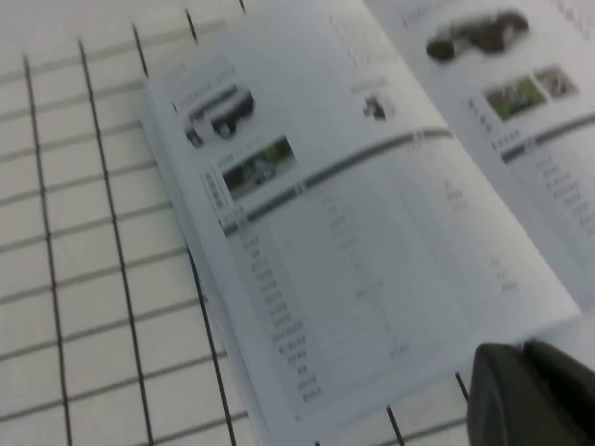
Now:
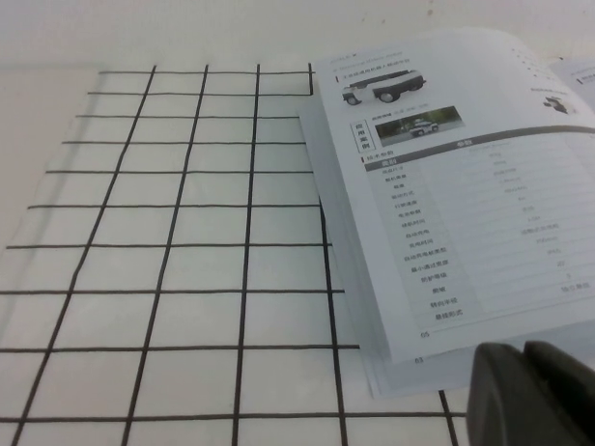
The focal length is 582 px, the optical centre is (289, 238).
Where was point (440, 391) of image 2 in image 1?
[317, 444]
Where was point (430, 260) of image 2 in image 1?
[291, 338]
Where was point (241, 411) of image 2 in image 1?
out of view
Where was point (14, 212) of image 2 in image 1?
out of view
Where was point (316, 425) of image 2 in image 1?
out of view
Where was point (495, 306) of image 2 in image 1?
[346, 379]
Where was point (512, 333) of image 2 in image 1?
[360, 401]
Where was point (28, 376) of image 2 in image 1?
out of view
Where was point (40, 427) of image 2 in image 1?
out of view
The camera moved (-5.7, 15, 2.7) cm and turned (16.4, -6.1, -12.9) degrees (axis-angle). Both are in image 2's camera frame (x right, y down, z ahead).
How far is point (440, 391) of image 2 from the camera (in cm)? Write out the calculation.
Match in image 1: (317, 444)
Lens distortion: small
Corrected for the turn = (317, 444) rotated by (-16.4, 6.1, 12.9) degrees = (313, 669)
Disparity in y = 669 - 391 = 278 px
Pixels from centre = 669 - 238 = 431 px
Depth = (focal length * move down - pixels from centre * move ahead) / disparity = (582 * 15 - 431 * 2.7) / 278 = (8730 - 1163.7) / 278 = 7566.3 / 278 = 27.2 cm
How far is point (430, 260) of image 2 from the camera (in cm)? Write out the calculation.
Match in image 1: (291, 338)
Lens distortion: small
Corrected for the turn = (291, 338) rotated by (-16.4, 6.1, 12.9) degrees = (311, 528)
Disparity in y = 528 - 260 = 268 px
Pixels from centre = 528 - 238 = 290 px
Depth = (focal length * move down - pixels from centre * move ahead) / disparity = (582 * 15 - 290 * 2.7) / 268 = (8730 - 783) / 268 = 7947 / 268 = 29.7 cm
